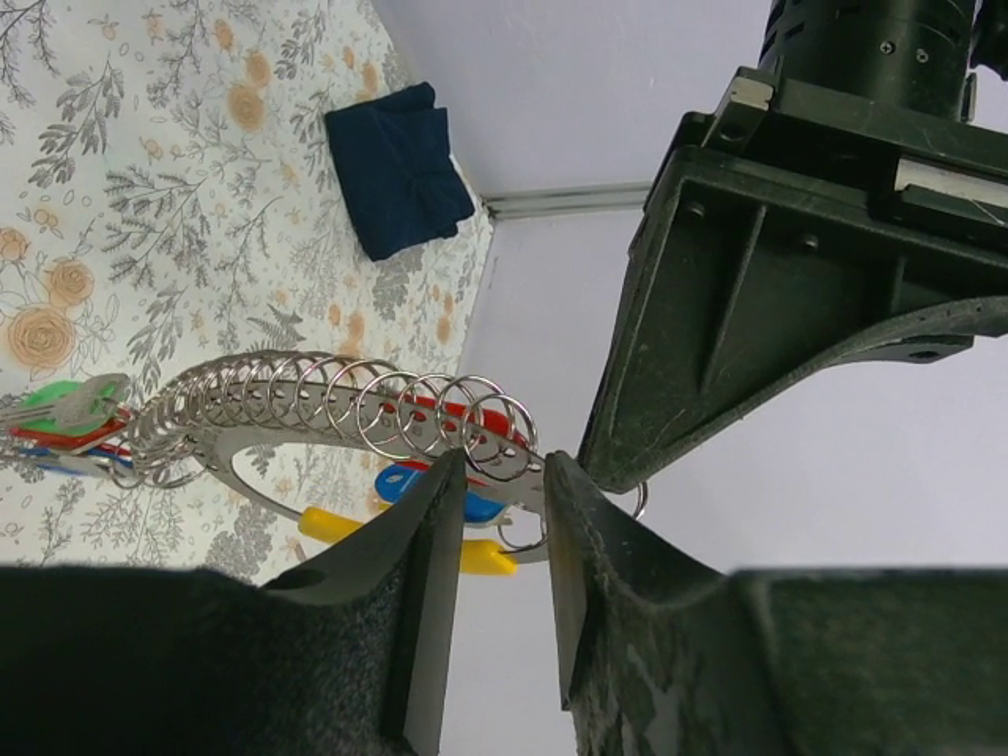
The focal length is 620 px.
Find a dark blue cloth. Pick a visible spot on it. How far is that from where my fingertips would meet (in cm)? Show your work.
Where the fingertips would meet: pixel (506, 462), depth ≈ 14.9 cm
Dark blue cloth: pixel (402, 166), depth ≈ 69.0 cm
Ahead = object depth − fingertip depth = 69.0 − 14.9 = 54.1 cm
Right of the fingertips ≈ -11.9 cm
Down from the fingertips ≈ -26.4 cm
Straight-line distance = √(ahead² + right² + down²) = √(54.1² + (-11.9)² + (-26.4)²) = 61.4 cm
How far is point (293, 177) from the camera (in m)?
0.583
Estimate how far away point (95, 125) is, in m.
0.408
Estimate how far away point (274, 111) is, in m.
0.556
